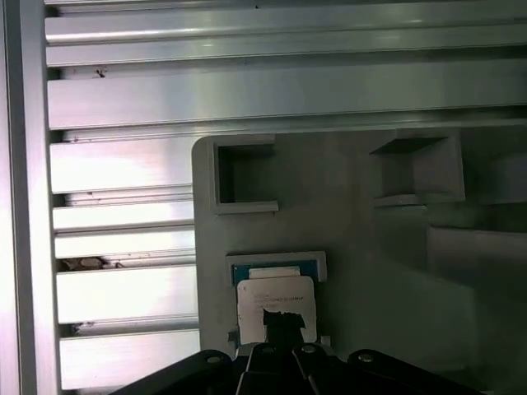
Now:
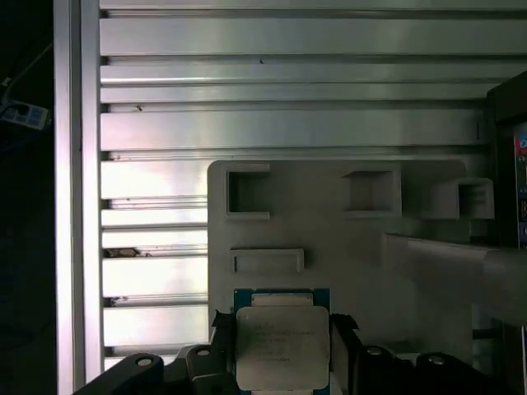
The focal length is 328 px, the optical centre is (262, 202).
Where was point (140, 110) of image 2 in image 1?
[102, 75]
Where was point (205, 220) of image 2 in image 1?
[191, 217]
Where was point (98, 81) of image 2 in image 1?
[43, 39]
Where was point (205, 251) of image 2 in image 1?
[192, 258]
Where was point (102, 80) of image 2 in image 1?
[48, 37]
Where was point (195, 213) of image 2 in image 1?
[178, 208]
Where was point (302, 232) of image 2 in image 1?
[322, 228]
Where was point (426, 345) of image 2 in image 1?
[492, 373]
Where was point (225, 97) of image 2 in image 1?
[215, 54]
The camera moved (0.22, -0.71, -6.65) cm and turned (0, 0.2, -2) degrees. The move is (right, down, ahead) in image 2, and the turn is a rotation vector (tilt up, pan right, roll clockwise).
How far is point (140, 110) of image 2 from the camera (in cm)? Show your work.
Same point in image 1: (102, 75)
Lens distortion: small
Corrected for the turn = (102, 75) rotated by (0, -0.2, 2) degrees = (105, 69)
Shift in y = 69 − 110 = -41 px
Pixels from centre = 69 − 202 = -133 px
Depth = (focal length × move down − pixels from centre × move ahead) / shift = (328 × (-0.71) − (-133) × (-6.65)) / (-41) = (-232.88 − 884.45) / (-41) = -1117.33 / (-41) = 27.3 cm
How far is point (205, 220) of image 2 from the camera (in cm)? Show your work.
Same point in image 1: (191, 217)
Lens distortion: small
Corrected for the turn = (191, 217) rotated by (0, -0.2, 2) degrees = (189, 215)
Shift in x = 189 − 205 = -16 px
Pixels from centre = 189 − 262 = -73 px
Depth = (focal length × move right − pixels from centre × move ahead) / shift = (328 × 0.22 − (-73) × (-6.65)) / (-16) = (72.16 − 485.45) / (-16) = -413.29 / (-16) = 25.8 cm
